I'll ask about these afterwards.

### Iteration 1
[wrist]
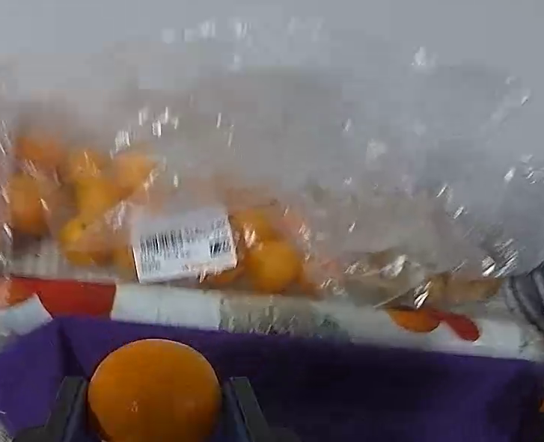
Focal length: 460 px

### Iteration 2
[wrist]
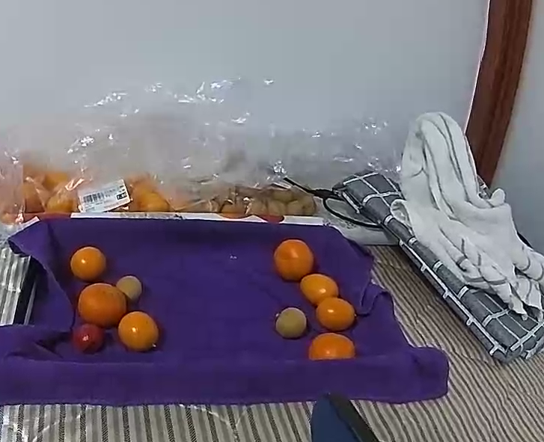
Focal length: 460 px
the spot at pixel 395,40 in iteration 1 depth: 0.262 m.
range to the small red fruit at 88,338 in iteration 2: 0.330 m.
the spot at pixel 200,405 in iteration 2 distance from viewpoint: 0.326 m.
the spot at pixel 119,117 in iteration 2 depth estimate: 0.535 m.
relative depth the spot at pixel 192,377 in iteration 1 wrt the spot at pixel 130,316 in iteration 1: -0.101 m.
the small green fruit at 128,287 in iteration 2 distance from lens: 0.393 m.
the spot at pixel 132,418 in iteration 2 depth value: 0.301 m.
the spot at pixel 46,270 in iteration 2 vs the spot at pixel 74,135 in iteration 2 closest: The spot at pixel 46,270 in iteration 2.
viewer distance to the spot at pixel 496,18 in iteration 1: 0.307 m.
